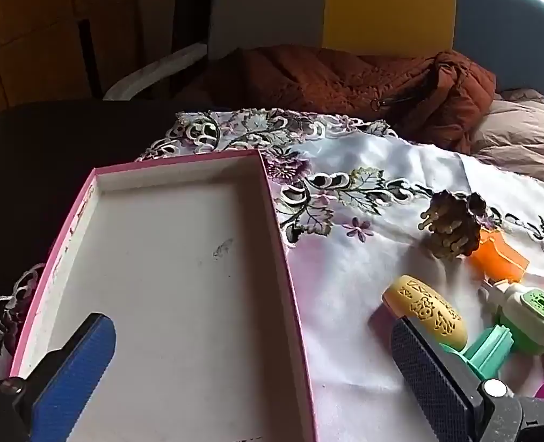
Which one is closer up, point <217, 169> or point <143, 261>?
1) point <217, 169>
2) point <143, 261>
2
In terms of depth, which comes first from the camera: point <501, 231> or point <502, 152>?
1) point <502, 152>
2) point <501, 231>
2
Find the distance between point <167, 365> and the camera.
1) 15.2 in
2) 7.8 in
2
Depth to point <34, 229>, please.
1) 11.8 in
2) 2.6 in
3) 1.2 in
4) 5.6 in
1
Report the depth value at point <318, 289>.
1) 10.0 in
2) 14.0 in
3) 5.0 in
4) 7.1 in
1
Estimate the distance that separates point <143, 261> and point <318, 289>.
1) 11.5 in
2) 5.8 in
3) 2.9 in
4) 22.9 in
2
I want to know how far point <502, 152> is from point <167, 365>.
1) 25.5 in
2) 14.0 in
1
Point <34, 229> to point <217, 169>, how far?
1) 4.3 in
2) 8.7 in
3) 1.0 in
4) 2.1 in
2
